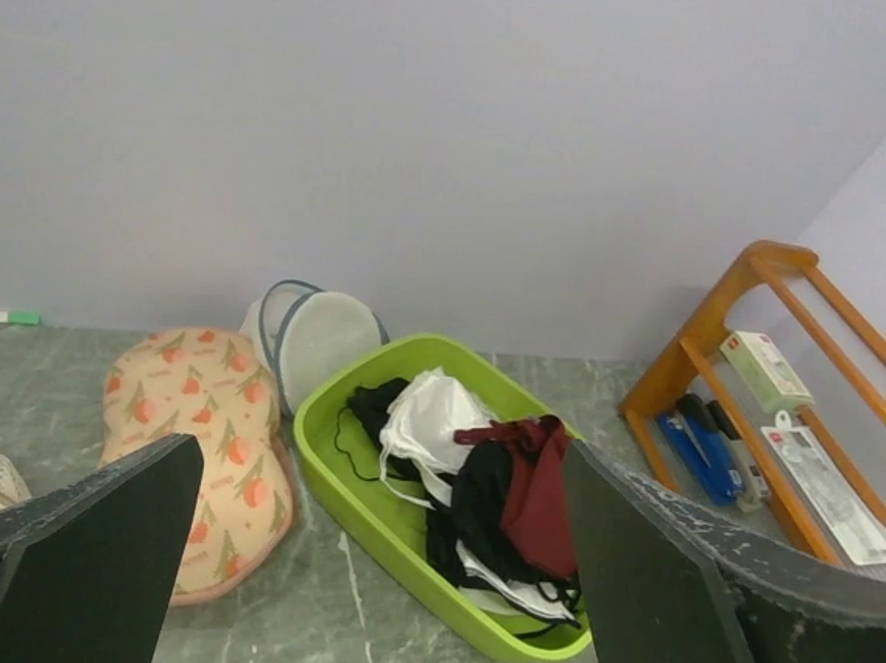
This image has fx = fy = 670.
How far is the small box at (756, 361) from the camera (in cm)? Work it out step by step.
Real span ≈ 11.5 cm
Opposite edges: (735, 331), (791, 408)
Span in the image = sqrt((791 - 735)^2 + (408 - 331)^2) = 95 px
Depth = focal length * real span / span in the image = 670 * 11.5 / 95 = 81.1 cm
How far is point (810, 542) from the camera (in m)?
0.66
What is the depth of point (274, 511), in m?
0.60
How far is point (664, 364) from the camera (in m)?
0.87
